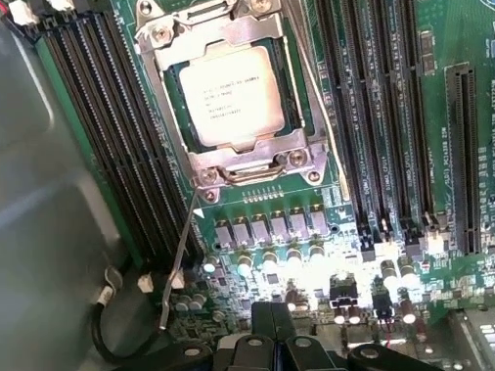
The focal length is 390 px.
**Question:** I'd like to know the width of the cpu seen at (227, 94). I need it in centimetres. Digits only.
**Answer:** 4.4

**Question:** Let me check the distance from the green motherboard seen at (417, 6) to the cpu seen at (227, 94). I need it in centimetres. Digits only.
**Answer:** 8.6

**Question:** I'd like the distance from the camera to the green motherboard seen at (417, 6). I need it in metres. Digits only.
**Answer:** 0.155

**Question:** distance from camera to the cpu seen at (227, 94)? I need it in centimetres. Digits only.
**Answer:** 17.7

